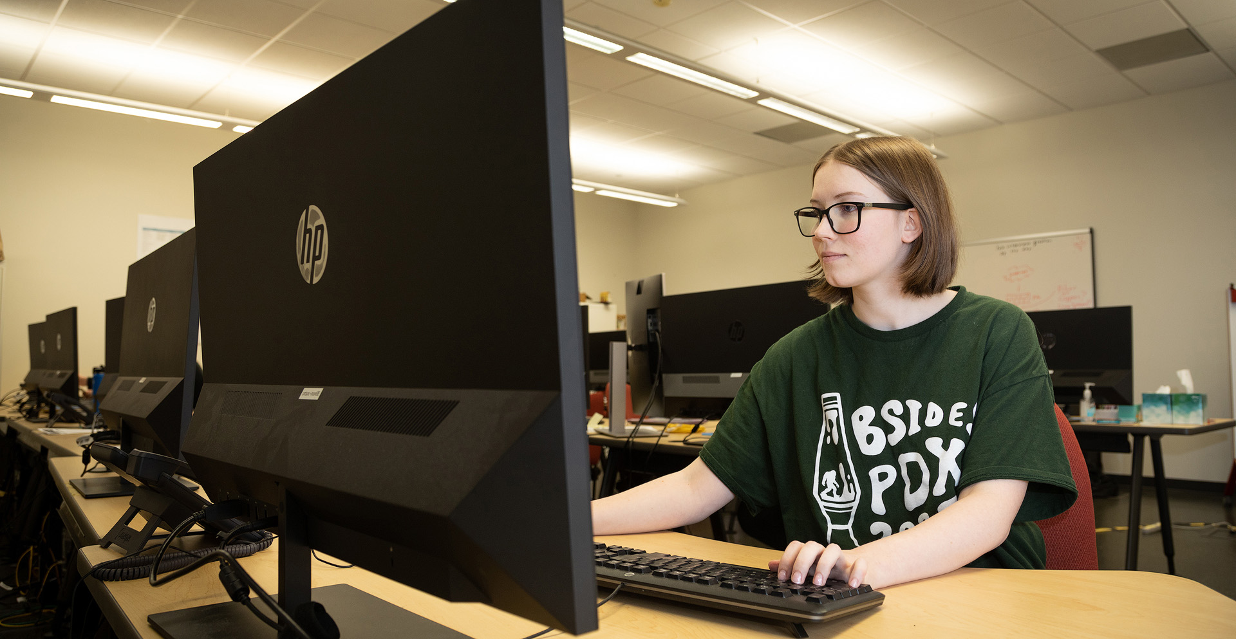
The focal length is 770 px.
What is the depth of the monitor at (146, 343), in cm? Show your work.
Endpoints: (189, 229), (142, 450)
Physical size: about 37.2 cm
Apparent size = sqrt((189 - 142)^2 + (450 - 229)^2) = 226 px
Distance = focal length * physical size / apparent size = 770 * 37.2 / 226 = 126.7 cm
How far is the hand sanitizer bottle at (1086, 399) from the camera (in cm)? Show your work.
Endpoints: (1087, 382), (1087, 421)
Physical size: about 16.7 cm
Apparent size = 421 - 382 = 39 px
Distance = focal length * physical size / apparent size = 770 * 16.7 / 39 = 329.7 cm
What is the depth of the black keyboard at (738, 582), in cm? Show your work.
Endpoints: (595, 559), (879, 604)
Physical size: about 27.4 cm
Apparent size = sqrt((879 - 595)^2 + (604 - 559)^2) = 288 px
Distance = focal length * physical size / apparent size = 770 * 27.4 / 288 = 73.3 cm
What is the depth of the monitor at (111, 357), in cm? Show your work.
Endpoints: (117, 297), (104, 398)
Physical size: about 37.0 cm
Apparent size = sqrt((117 - 104)^2 + (398 - 297)^2) = 102 px
Distance = focal length * physical size / apparent size = 770 * 37.0 / 102 = 279.3 cm
